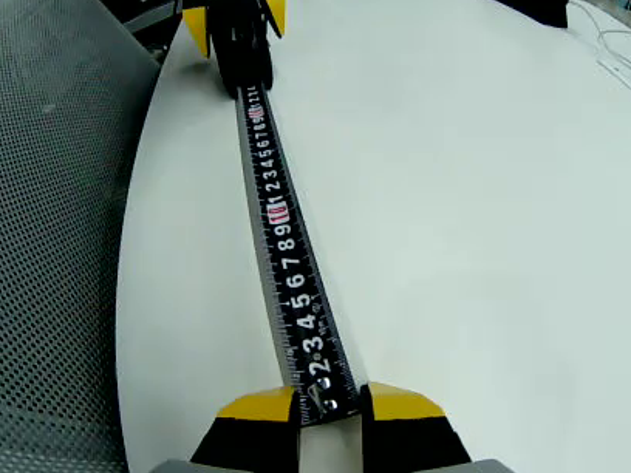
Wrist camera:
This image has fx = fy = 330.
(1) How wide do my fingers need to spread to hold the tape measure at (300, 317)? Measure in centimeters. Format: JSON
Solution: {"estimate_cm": 3}
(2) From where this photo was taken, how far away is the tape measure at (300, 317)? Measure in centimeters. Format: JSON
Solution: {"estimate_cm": 14}
